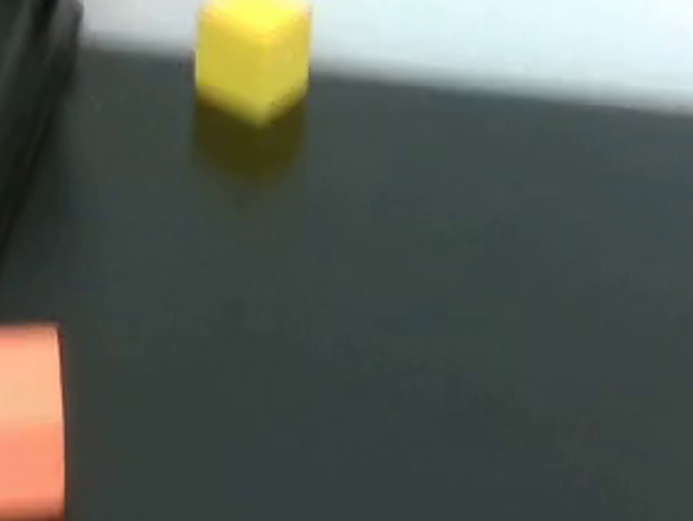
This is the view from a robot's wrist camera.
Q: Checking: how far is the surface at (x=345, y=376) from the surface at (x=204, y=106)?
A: 16.4 centimeters
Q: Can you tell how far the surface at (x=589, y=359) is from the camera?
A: 51.3 centimeters
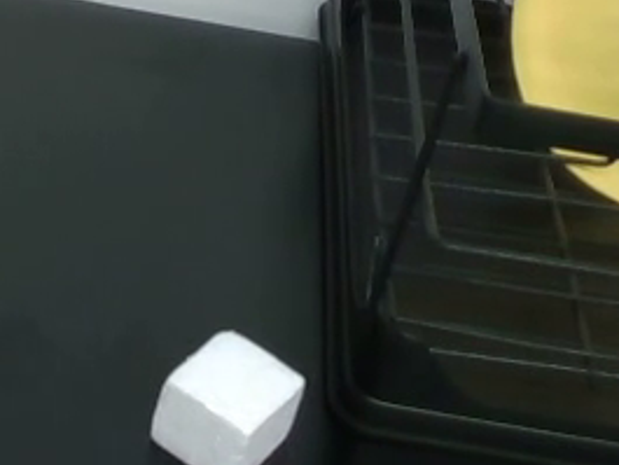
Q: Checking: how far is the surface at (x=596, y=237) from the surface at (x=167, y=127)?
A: 18.9 centimeters
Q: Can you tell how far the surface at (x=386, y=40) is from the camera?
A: 65.8 centimeters
